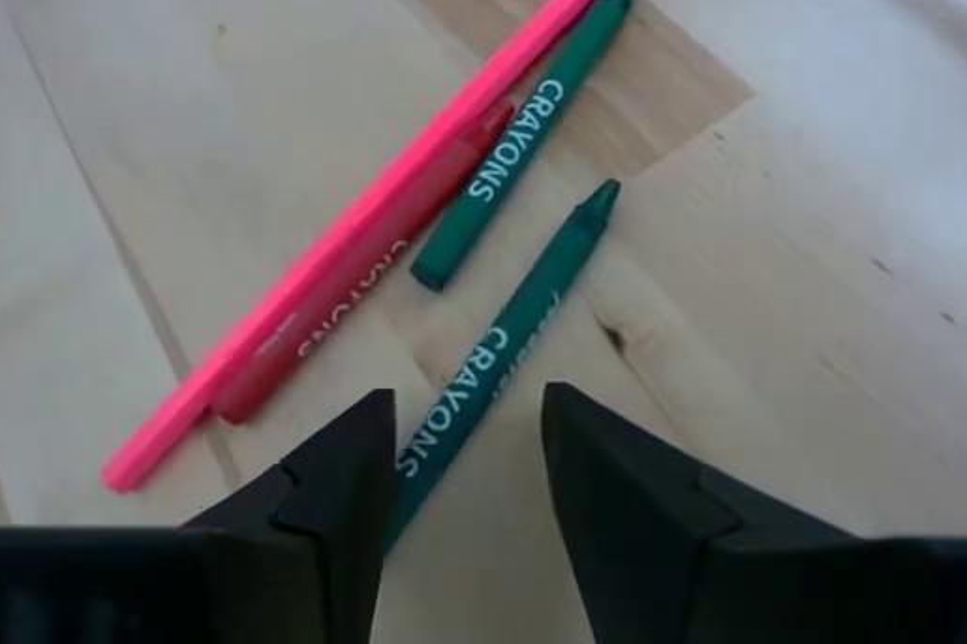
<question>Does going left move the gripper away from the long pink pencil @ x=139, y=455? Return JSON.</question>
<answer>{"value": false}</answer>
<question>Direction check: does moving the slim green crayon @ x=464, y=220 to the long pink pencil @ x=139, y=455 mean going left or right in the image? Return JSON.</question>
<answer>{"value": "left"}</answer>
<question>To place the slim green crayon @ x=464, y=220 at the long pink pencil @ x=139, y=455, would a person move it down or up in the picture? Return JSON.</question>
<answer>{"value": "down"}</answer>
